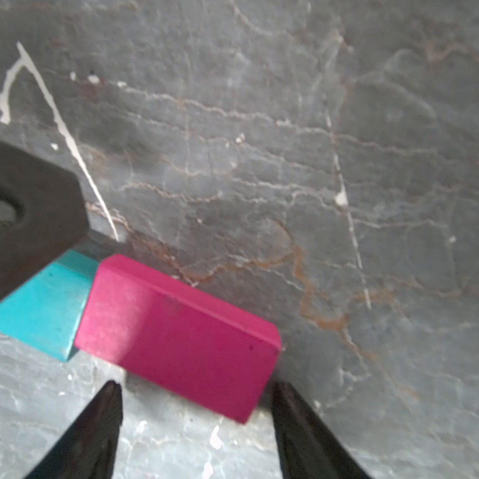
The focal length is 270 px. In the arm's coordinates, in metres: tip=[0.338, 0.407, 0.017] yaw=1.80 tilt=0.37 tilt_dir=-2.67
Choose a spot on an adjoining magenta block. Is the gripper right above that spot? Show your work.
Adjoining magenta block: at (175, 336)
Where the gripper would land: (205, 393)
Gap right in the picture ≈ -0.009 m
Gap up in the picture ≈ 0.025 m
Picture right, in the arm's axes = (cos(yaw), sin(yaw)) = (cos(1.80), sin(1.80)) = (-0.227, 0.974)
Picture up, in the arm's axes = (-sin(yaw), cos(yaw)) = (-0.974, -0.227)
Move = gap right × picture right + gap up × picture up = -0.009 × (-0.227, 0.974) + 0.025 × (-0.974, -0.227) = (-0.022, -0.014) m
Goal = tip + move = (0.338, 0.407) + (-0.022, -0.014) = (0.316, 0.393) m
Length of the move = √((-0.022)² + (-0.014)²) = 0.026 m
Lined up (within 0.02 m)? 0.026 ≥ 0.02, so no
